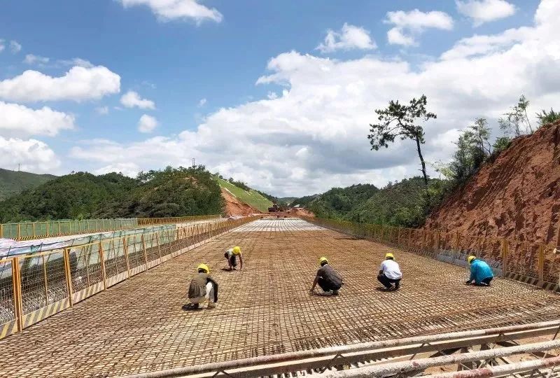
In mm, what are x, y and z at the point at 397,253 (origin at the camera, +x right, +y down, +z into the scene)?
(6857, 3787, 23047)

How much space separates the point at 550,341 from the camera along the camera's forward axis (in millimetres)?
5023

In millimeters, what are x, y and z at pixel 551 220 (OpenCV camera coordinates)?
(12561, 1439, 18203)

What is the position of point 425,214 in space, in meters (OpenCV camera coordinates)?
(12.78, 2.25, 34.69)

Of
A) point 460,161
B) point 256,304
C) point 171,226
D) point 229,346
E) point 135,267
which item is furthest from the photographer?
point 460,161

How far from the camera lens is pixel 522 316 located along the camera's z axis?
908 centimetres

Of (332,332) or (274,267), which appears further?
(274,267)

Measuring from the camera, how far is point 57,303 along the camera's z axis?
9.80 metres

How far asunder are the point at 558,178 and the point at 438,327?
1654 centimetres

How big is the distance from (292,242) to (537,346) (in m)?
26.8

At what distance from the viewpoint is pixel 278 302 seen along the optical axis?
10.5 meters

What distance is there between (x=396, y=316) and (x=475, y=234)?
17694 millimetres

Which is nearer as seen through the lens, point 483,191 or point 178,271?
point 178,271

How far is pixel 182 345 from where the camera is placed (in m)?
7.26

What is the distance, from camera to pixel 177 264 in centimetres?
1872

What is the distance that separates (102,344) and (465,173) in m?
31.0

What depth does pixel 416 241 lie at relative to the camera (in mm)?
23484

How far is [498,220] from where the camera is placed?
74.9ft

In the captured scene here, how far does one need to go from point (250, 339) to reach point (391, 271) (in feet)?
19.4

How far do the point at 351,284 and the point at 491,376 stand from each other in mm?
9117

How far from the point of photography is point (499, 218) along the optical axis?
74.9ft

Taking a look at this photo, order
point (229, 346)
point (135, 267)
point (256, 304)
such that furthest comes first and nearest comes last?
point (135, 267) → point (256, 304) → point (229, 346)

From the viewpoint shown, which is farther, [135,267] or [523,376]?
[135,267]
